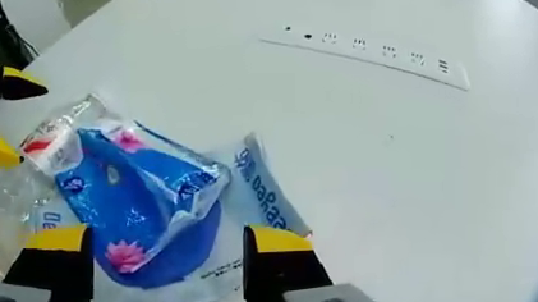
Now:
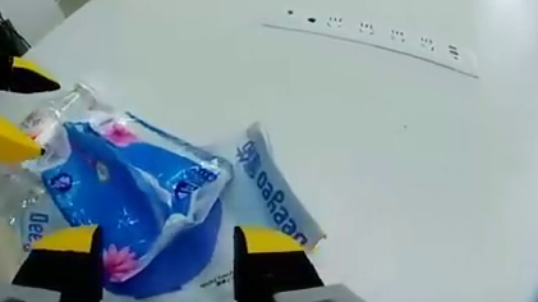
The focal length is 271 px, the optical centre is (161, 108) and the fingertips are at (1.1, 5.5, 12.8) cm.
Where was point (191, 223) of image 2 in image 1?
[194, 219]
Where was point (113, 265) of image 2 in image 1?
[122, 258]
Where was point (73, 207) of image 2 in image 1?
[85, 208]
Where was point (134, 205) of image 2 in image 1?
[142, 204]
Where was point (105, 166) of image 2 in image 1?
[115, 170]
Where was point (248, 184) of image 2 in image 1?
[244, 187]
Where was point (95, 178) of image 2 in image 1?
[106, 181]
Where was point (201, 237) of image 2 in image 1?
[202, 233]
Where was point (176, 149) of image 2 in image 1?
[180, 155]
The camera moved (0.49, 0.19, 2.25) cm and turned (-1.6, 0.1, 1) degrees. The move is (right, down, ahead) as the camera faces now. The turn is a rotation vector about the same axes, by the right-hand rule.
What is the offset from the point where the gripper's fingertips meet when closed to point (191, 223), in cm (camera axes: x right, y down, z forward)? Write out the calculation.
Match in image 1: (194, 219)
Lens distortion: small
Without the rotation = (194, 219) rotated by (1.6, -0.1, -1) degrees = (195, 210)
Shift in y = 210 - 223 = -13 px
Pixels from centre = 210 - 108 = 102 px
Depth = (focal length * move down - pixels from centre * move ahead) / shift = (271 * 0.19 - 102 * 2.25) / (-13) = (51.49 - 229.5) / (-13) = -178.01 / (-13) = 13.7 cm
Right of the camera: about 1.6 cm
Down from the camera: about 6.3 cm
From the fingertips = (right, down, depth) - fingertips = (1.6, 6.3, 13.7) - (1.1, 5.5, 12.8) = (0.5, 0.8, 0.9) cm
Between the fingers? maybe
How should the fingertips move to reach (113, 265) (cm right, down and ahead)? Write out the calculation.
Match in image 1: (122, 258)
Lens distortion: too large to triangulate
Depth by eye: about 14.7 cm
Right of the camera: about -3.0 cm
Down from the camera: about 9.9 cm
From the fingertips = (right, down, depth) - fingertips = (-3.0, 9.9, 14.7) - (1.1, 5.5, 12.8) = (-4.1, 4.4, 1.9) cm
Between the fingers? no
